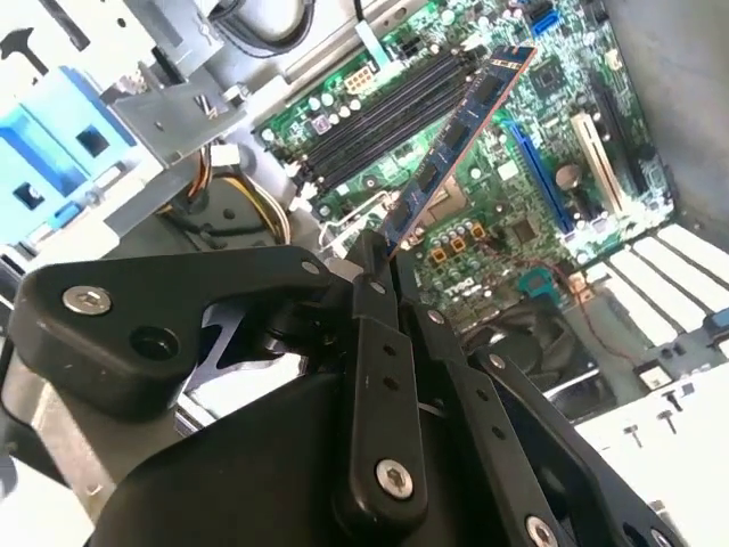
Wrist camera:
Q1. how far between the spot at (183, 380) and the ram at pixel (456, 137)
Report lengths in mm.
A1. 116 mm or so.

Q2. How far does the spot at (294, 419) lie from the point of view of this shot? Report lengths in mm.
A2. Somewhere near 74 mm.

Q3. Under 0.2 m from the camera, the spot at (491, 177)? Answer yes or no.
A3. No.

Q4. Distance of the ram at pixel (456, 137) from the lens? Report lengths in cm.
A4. It's about 14.8 cm away.

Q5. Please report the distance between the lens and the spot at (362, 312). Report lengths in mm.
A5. It's roughly 102 mm from the lens.

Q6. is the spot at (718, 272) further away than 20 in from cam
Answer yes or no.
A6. No.

